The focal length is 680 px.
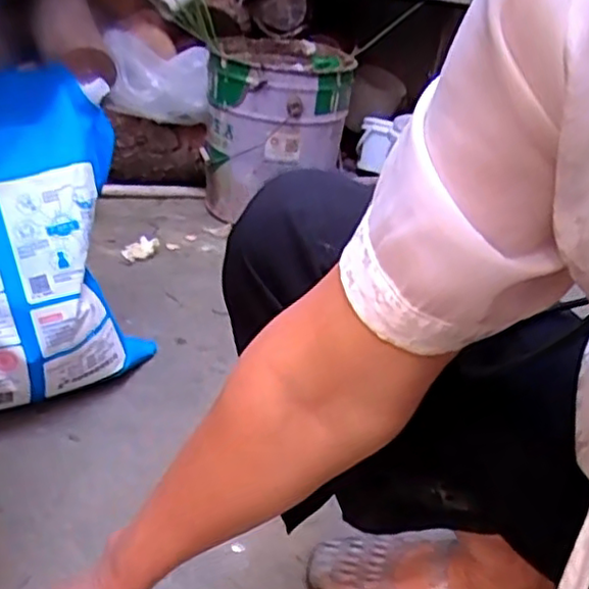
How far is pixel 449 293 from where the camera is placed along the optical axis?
0.29 meters

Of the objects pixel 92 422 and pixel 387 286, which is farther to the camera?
pixel 92 422

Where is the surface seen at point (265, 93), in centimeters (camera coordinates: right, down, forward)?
(-4.8, -33.7, 115.8)

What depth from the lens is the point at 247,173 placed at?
4.183 feet

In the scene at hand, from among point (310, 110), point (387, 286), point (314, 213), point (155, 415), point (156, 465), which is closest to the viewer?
point (387, 286)

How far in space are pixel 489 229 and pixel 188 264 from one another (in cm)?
93.2

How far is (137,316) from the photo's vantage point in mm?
996

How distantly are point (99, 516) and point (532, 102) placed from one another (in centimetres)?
57.8

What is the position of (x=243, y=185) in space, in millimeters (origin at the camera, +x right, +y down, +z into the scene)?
(-96, -205, 1287)

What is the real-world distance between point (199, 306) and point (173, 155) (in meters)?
0.43

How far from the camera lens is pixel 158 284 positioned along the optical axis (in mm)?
1091

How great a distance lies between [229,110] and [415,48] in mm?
559

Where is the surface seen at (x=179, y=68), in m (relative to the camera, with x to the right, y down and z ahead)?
(-0.216, -0.421, 1.288)

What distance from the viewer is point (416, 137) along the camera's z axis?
0.979ft

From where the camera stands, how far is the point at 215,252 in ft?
4.08

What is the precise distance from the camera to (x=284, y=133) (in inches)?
47.30

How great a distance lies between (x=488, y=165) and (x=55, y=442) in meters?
0.64

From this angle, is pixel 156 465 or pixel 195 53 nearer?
pixel 156 465

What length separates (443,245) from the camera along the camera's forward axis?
0.28 metres

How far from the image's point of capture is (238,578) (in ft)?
2.07

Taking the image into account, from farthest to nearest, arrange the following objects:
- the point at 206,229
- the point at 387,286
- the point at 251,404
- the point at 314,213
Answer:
the point at 206,229 → the point at 314,213 → the point at 251,404 → the point at 387,286

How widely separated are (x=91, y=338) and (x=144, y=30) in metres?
0.81

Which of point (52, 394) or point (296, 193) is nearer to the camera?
point (296, 193)
